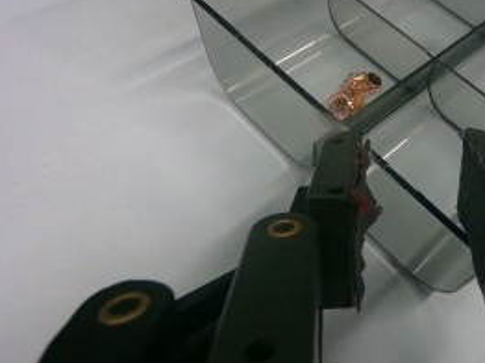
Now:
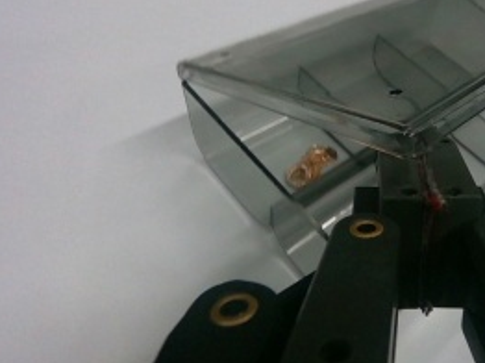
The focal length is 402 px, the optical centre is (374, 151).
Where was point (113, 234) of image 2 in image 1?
[128, 187]
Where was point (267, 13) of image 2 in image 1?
out of view
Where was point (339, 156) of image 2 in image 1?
[384, 83]
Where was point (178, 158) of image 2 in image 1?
[194, 95]
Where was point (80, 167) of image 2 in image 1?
[81, 112]
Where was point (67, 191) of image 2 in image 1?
[69, 140]
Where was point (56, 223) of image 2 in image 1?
[60, 177]
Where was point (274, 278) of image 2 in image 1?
hidden
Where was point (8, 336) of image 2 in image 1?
[21, 310]
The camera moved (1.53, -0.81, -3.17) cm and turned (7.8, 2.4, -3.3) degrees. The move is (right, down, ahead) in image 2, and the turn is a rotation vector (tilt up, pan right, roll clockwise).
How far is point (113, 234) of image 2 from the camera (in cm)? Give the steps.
Match in image 1: (128, 187)
Lens distortion: small
Corrected for the turn = (128, 187) rotated by (-7.8, -2.4, 3.3) degrees = (96, 229)
Shift in x = 96 - 113 = -17 px
Pixels from centre = 96 - 374 = -278 px
Depth = (focal length × move right - pixels from centre × move ahead) / shift = (402 × 1.53 - (-278) × (-3.17)) / (-17) = (615.06 - 881.26) / (-17) = -266.2 / (-17) = 15.7 cm
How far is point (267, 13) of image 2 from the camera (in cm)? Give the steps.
Match in image 1: out of view, so can't triangulate
Estimated depth ≈ 27.8 cm
